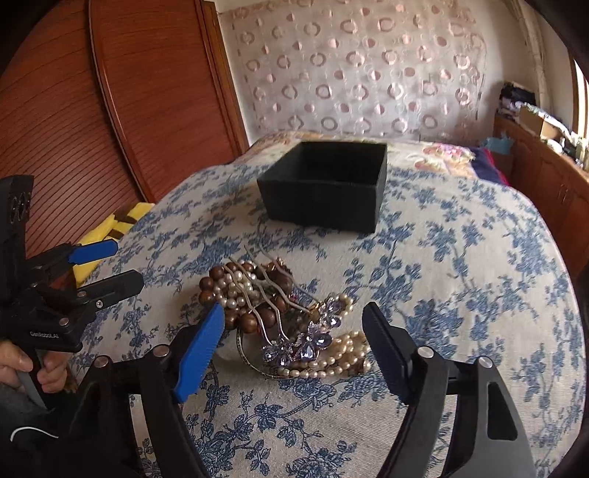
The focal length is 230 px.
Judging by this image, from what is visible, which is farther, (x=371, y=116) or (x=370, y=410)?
(x=371, y=116)

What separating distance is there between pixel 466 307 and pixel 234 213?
0.955 ft

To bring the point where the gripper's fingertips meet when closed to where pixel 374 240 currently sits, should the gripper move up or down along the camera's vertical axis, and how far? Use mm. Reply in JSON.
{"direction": "up", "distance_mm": 44}

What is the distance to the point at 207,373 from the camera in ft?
0.484

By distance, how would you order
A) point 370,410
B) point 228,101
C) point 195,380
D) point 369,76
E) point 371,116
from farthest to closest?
point 371,116 → point 369,76 → point 228,101 → point 370,410 → point 195,380

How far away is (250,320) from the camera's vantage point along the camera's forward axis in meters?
0.143

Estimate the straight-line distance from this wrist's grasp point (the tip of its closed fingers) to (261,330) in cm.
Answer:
2.9

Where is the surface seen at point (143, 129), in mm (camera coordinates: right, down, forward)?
(-640, -504, 711)

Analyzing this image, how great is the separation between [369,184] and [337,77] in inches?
73.70

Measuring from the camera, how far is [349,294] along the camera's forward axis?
0.589ft

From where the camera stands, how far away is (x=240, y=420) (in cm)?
11.8

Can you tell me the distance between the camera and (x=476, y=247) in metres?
0.180

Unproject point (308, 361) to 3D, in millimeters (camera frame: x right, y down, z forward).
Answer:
(10, 73, 132)

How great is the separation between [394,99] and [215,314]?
2.103 meters

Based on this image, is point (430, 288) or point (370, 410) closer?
point (370, 410)

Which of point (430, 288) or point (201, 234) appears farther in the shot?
point (201, 234)

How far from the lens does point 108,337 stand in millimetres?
179

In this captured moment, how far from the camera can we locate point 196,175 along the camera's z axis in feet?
1.507

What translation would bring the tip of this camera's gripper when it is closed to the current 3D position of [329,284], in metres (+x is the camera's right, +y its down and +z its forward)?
(0.030, -0.006, 0.061)

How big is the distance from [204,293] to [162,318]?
72 mm

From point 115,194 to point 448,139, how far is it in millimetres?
2370

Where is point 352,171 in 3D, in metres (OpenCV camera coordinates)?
(0.082, -0.106, 0.297)

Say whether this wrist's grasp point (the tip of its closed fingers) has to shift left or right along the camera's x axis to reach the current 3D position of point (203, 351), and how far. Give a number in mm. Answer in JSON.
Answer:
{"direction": "left", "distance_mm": 38}

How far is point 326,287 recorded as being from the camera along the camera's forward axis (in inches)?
7.44

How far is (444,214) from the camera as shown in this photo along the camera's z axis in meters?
0.224

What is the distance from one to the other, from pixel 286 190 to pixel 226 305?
0.128 m

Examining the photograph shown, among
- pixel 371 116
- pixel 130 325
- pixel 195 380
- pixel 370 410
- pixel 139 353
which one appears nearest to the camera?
pixel 195 380
